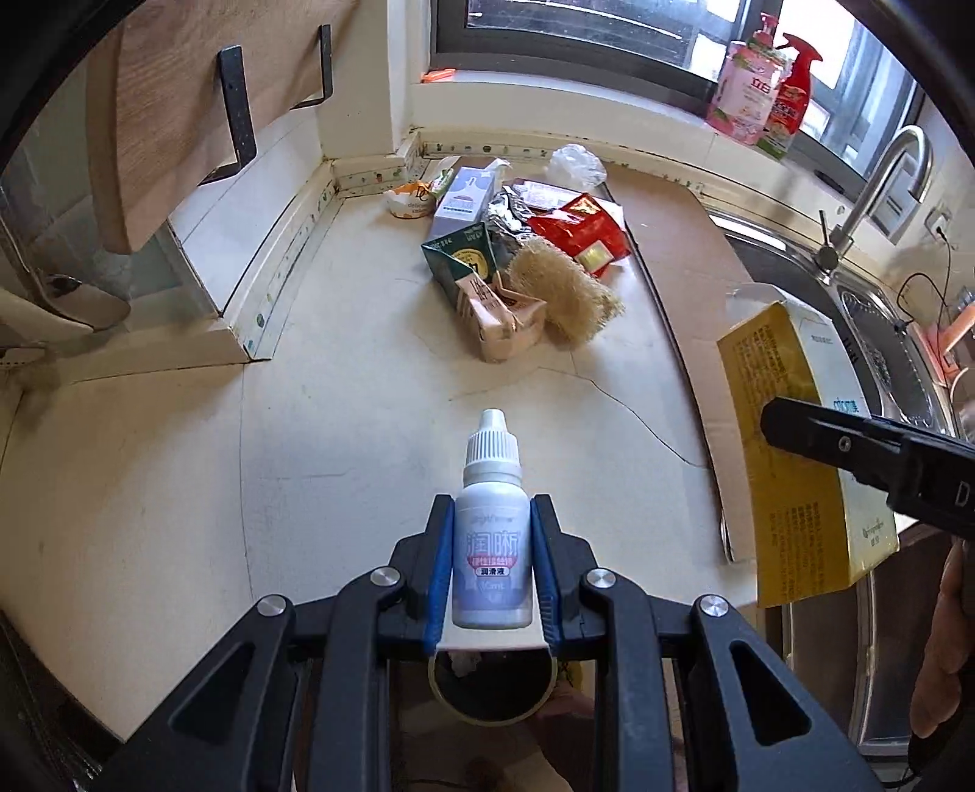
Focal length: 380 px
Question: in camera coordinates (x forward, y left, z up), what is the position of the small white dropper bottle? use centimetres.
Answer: [10.2, -0.2, -3.5]

